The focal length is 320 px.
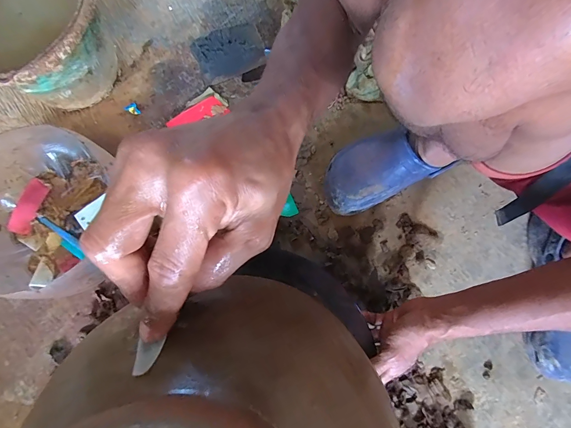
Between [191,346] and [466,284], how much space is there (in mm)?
496

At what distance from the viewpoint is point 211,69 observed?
0.562 metres

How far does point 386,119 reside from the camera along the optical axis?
0.596 metres

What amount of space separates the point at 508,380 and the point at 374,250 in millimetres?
280

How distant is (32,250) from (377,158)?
57.8 centimetres

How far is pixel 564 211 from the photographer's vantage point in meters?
0.424

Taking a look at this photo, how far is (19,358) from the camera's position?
49.8cm

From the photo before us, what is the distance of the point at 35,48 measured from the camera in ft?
1.801

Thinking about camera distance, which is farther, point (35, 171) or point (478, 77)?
point (35, 171)

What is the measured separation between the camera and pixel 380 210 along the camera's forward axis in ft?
1.808

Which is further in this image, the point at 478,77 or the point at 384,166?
the point at 384,166

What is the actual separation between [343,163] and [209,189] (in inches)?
16.13

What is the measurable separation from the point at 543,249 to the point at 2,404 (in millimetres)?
873

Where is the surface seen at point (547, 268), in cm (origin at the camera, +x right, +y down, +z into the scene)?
(28.6, 6.1, 35.1)

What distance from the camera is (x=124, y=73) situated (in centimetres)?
60.6

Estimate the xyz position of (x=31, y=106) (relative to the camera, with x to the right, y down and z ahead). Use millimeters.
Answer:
(-477, -200, 598)

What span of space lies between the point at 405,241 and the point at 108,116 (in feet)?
1.887

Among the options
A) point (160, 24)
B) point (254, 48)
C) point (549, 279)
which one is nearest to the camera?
point (549, 279)

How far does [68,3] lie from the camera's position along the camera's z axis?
536mm

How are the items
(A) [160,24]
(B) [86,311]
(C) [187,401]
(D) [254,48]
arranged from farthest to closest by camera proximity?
(A) [160,24] → (D) [254,48] → (B) [86,311] → (C) [187,401]

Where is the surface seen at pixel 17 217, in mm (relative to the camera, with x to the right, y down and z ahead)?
(-446, 7, 523)

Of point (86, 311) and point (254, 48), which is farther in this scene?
point (254, 48)

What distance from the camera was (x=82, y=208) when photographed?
1.738 ft
